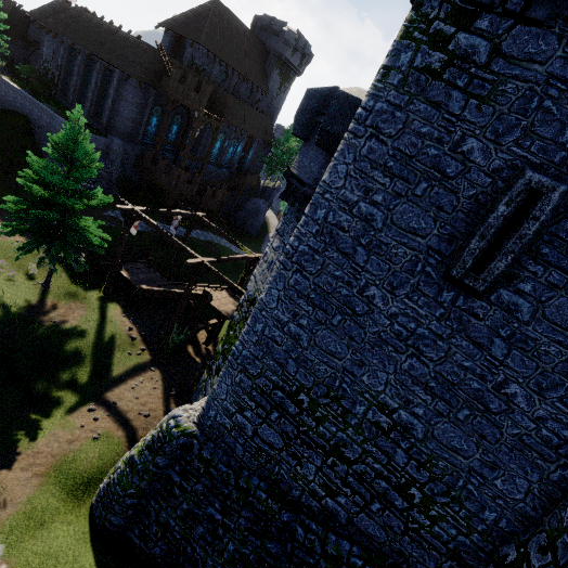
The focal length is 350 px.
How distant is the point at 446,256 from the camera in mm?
7565

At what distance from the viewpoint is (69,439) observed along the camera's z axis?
47.5 ft

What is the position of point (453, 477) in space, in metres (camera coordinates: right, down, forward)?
(3.94, 4.51, 8.00)

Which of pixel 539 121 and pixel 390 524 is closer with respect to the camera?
pixel 539 121

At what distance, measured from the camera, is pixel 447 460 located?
8.01 meters

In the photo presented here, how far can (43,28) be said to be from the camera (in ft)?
138

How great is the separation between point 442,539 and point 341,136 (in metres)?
11.7

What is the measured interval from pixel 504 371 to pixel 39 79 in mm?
51918

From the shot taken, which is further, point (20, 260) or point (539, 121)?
point (20, 260)

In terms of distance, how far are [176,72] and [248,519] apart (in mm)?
36453

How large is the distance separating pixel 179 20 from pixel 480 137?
46874 millimetres

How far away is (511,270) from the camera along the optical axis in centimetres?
705

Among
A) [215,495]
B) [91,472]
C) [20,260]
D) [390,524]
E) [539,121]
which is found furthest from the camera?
[20,260]

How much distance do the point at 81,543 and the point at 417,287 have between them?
45.8ft

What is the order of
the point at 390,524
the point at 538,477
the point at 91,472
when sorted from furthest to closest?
the point at 91,472 > the point at 390,524 > the point at 538,477

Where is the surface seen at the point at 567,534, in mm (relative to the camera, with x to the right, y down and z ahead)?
(5235, 4648, 6362)

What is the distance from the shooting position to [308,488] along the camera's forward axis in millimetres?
9825

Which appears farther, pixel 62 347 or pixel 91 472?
pixel 62 347

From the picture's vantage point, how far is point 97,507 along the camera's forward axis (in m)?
12.3

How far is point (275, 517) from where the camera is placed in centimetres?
1001

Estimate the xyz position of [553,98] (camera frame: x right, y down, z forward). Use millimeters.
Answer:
(4875, -3353, 6495)

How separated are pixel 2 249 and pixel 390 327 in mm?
26660

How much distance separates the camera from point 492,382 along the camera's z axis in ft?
24.4
